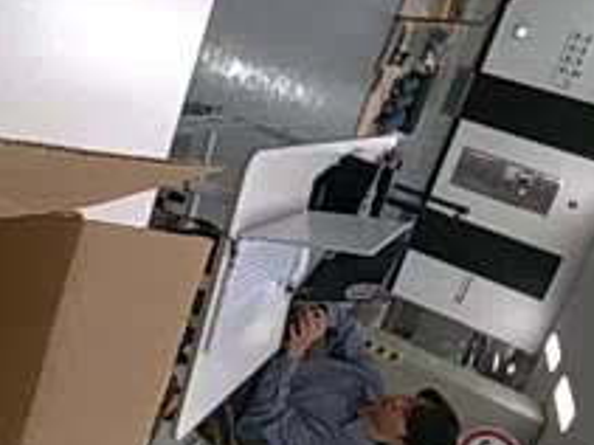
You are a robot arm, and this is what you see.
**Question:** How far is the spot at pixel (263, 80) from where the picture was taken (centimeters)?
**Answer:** about 277.1 centimeters

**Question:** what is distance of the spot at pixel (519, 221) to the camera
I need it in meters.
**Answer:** about 9.410 meters

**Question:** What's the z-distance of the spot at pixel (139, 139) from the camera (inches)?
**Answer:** about 18.8 inches

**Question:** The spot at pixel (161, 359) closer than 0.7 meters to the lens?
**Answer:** yes

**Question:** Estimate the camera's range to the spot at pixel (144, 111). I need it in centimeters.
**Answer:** about 47.2 centimeters

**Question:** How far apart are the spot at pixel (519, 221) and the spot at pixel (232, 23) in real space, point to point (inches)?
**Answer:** about 311.7 inches

